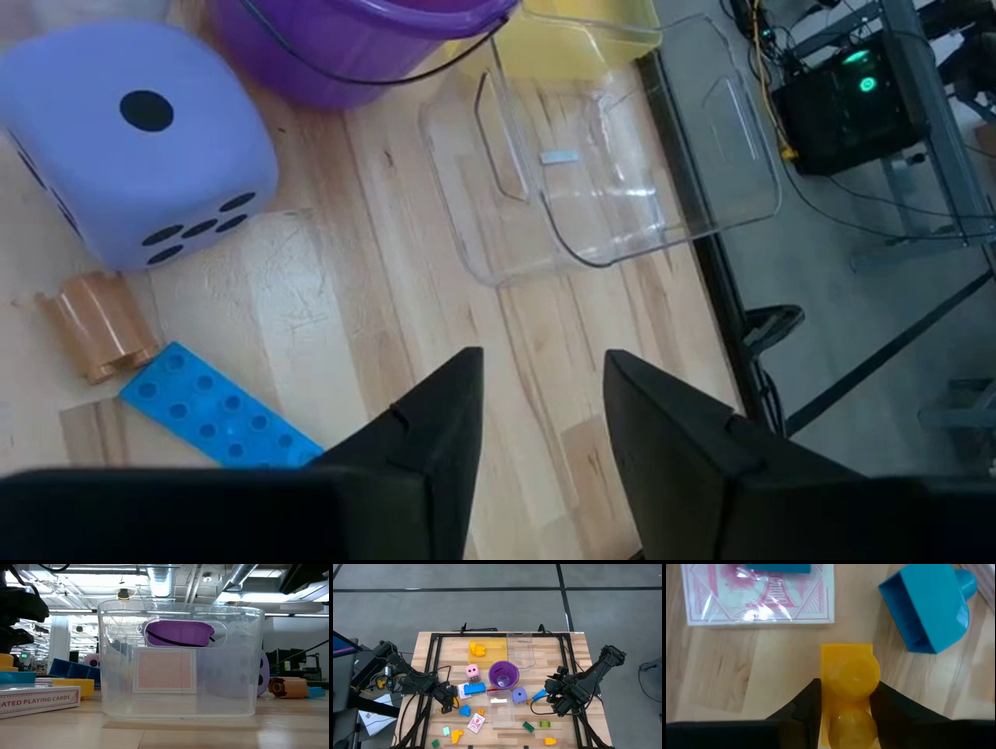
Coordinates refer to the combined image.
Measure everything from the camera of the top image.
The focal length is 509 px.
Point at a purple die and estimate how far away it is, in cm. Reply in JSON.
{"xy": [134, 140], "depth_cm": 18.8}
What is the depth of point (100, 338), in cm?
21.3
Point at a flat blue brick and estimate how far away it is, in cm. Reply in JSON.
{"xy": [218, 408], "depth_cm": 24.5}
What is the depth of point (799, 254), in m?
2.41
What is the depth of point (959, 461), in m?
2.83
